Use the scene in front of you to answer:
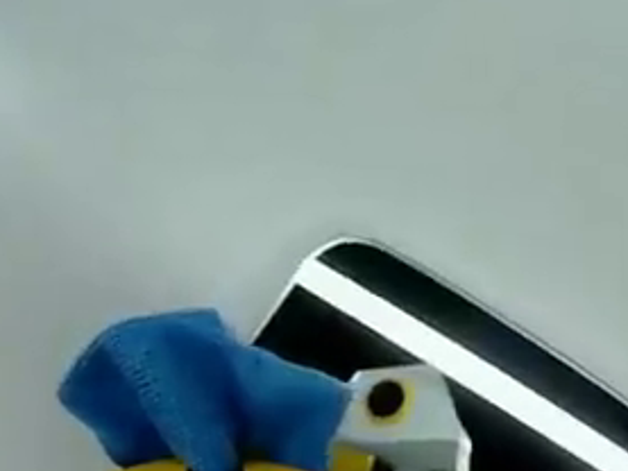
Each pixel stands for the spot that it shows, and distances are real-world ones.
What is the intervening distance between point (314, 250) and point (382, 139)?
0.044m

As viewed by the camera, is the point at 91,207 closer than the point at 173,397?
No

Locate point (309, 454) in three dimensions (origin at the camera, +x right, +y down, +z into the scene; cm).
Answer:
(0.1, 5.3, 10.9)

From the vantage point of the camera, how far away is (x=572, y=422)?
0.115 m

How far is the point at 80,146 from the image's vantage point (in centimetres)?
17.9

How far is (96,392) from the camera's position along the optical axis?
10.5 centimetres

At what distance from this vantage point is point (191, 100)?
17.7cm

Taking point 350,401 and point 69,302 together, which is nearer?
point 350,401

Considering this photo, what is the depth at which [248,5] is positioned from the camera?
0.190 metres

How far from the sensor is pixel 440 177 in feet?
0.494

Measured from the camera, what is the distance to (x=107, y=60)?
0.195 m

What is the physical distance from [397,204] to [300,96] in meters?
0.054

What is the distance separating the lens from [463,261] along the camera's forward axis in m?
0.141

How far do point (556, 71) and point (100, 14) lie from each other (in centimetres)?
21.1

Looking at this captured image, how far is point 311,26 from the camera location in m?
0.180

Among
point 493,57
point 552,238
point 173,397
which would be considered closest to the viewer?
point 173,397

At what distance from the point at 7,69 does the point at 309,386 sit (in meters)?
0.229

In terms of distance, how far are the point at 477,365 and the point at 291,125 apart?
0.100 meters

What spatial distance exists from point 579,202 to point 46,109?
0.222 metres

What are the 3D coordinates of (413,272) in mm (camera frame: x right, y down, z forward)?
(29, 11, 137)

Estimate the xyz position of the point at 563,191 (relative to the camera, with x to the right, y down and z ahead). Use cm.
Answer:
(8.3, -1.4, 14.3)

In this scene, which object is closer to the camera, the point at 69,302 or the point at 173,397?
the point at 173,397

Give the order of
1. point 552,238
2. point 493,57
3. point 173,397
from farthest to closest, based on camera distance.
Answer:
point 493,57, point 552,238, point 173,397
